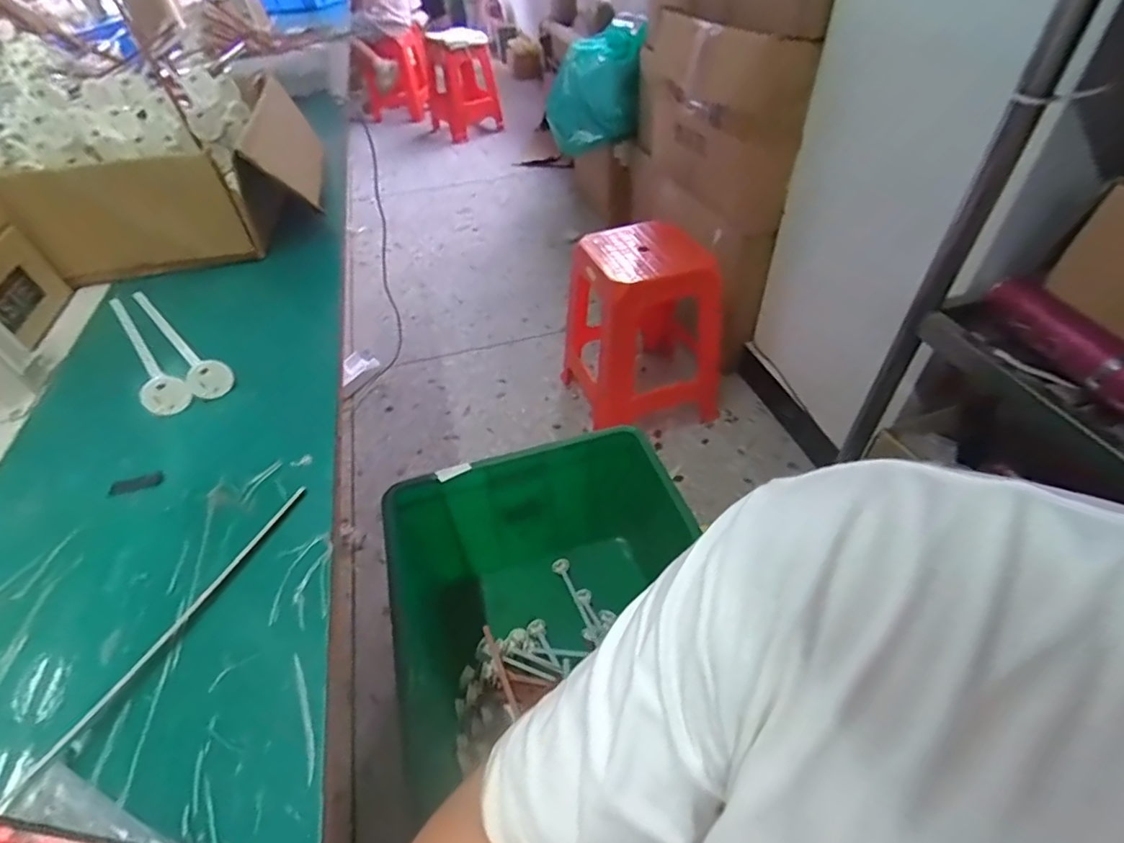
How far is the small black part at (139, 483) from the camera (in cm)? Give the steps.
Opposite edges: (108, 491), (164, 477)
Actual span ≈ 5.1 cm
Span in the image = √((164 - 108)² + (491 - 477)²) = 58 px
Focal length ≈ 530 px
Depth = focal length × actual span / span in the image = 530 × 5.1 / 58 = 46.6 cm
